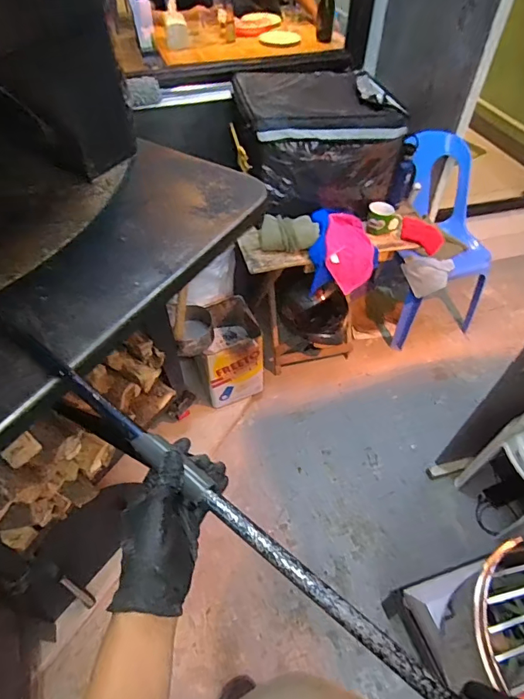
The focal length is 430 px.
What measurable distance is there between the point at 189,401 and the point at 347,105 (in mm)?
1156

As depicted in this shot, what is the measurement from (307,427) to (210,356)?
52.8cm

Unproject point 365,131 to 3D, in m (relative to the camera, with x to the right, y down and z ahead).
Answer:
(0.308, -0.650, 1.310)

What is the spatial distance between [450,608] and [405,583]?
1.403 ft

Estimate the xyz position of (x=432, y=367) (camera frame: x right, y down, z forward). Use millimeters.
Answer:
(758, 81, 1935)

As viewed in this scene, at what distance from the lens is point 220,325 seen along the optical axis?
5.755ft

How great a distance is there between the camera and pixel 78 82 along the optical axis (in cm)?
78.1

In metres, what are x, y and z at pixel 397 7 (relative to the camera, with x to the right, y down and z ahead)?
(0.452, -1.137, 1.471)

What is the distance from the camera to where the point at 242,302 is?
1.697 meters

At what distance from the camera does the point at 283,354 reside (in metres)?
1.909

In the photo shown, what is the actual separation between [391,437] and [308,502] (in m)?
0.435

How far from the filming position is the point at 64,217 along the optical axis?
2.402ft

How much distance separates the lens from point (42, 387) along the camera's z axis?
0.512 metres

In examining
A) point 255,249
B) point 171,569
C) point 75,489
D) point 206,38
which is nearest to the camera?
point 171,569

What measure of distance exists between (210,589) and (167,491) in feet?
3.717

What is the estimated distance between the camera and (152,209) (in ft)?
2.449

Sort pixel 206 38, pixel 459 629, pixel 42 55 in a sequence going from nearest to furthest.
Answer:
pixel 42 55 → pixel 459 629 → pixel 206 38

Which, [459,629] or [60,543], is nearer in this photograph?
[459,629]

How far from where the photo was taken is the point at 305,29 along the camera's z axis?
2135 mm

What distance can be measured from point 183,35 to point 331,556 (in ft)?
7.551

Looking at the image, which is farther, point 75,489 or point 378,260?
point 378,260

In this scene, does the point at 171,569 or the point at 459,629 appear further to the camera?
the point at 459,629

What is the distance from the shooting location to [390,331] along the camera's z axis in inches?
82.87
